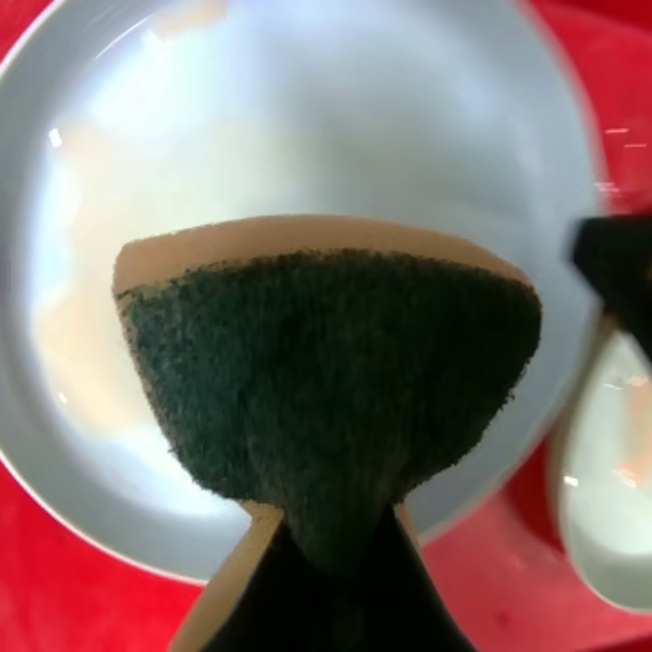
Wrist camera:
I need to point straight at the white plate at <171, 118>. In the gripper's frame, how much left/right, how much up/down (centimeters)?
Left 4.4 cm; up 5.4 cm.
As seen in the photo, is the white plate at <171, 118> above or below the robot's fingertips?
Above.
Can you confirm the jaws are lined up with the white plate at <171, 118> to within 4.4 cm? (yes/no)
No.
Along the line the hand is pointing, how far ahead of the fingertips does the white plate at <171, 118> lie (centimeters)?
9.0 cm.
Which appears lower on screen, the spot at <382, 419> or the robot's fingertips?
The robot's fingertips.
